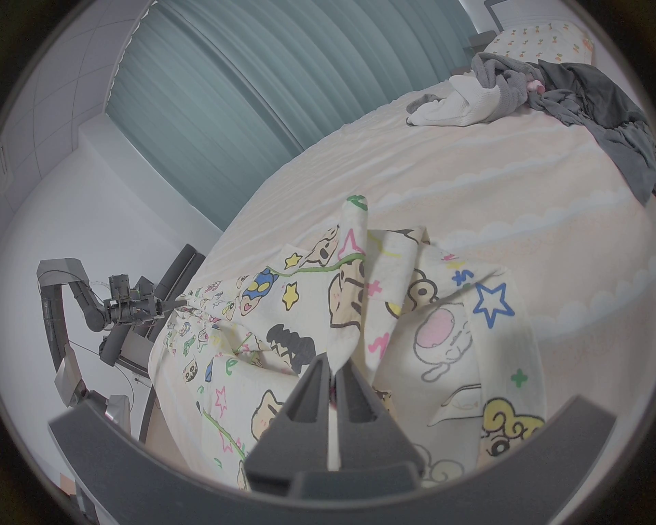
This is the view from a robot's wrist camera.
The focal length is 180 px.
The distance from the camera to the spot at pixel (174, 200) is 1.73 m.
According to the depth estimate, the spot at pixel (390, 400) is 0.08 m from the camera.
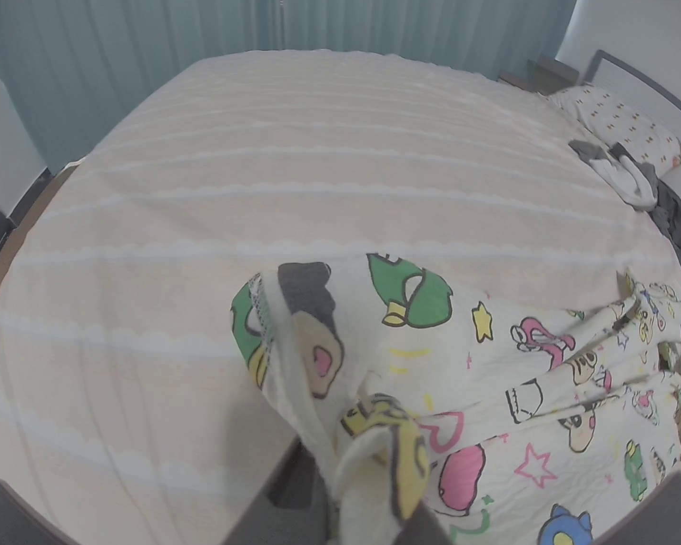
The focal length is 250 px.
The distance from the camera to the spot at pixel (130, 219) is 0.20 m.
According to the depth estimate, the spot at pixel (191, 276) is 0.17 m from the camera.
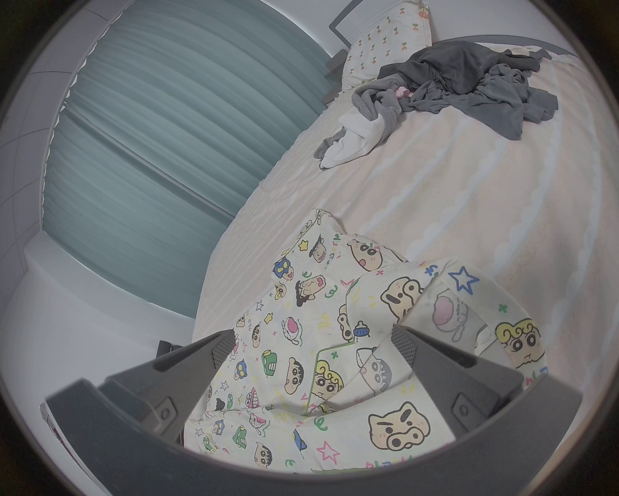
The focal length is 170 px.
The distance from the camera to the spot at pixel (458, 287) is 0.12 m.
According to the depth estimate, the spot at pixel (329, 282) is 0.24 m from the camera.
